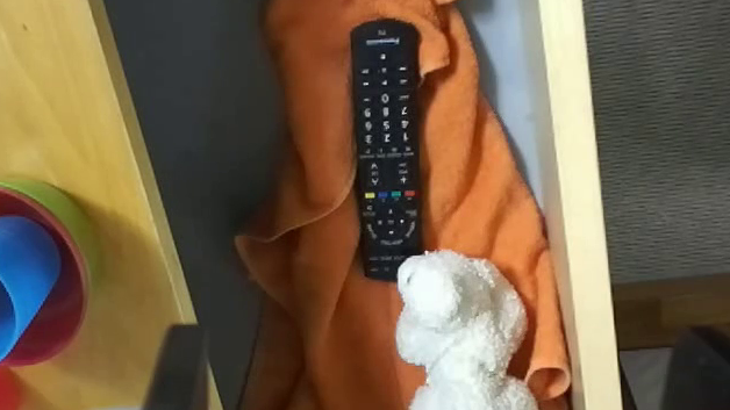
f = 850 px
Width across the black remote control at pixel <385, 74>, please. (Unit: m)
0.05
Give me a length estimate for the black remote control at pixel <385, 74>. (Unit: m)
0.21
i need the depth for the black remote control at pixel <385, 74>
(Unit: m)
0.66
